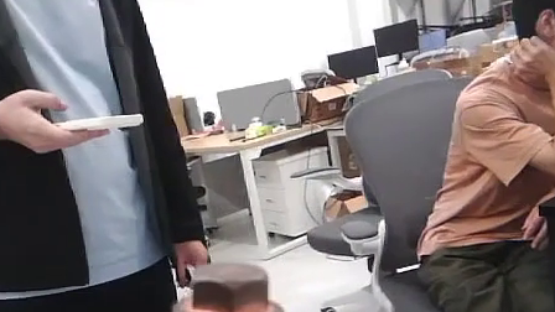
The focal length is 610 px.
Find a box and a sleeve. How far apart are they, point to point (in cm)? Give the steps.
Box: pixel (325, 103), depth ≈ 352.6 cm
Sleeve: pixel (501, 141), depth ≈ 139.6 cm
Difference in the image plane ≈ 56.1 cm
Depth difference = 352.6 - 139.6 = 213.0 cm
Distance = √(difference in the image plane² + depth difference²) = √(56.1² + 213.0²) = 220.3 cm
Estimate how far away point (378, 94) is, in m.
1.859
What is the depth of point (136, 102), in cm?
102.5
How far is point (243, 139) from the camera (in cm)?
362.4
